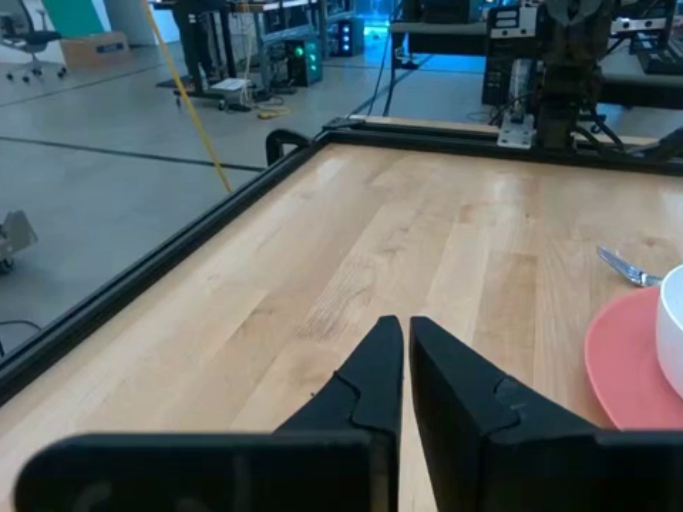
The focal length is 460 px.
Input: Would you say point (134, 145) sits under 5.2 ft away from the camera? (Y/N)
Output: N
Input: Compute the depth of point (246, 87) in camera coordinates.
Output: approx. 14.3 ft
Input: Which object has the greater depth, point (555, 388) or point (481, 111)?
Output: point (481, 111)
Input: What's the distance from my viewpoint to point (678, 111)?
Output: approx. 2.9 ft
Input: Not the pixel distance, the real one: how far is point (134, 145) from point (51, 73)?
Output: approx. 9.9 ft
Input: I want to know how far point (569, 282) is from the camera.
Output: approx. 1.4 ft
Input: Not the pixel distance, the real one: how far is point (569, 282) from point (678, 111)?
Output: approx. 2.4 ft
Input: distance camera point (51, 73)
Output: approx. 18.0 ft
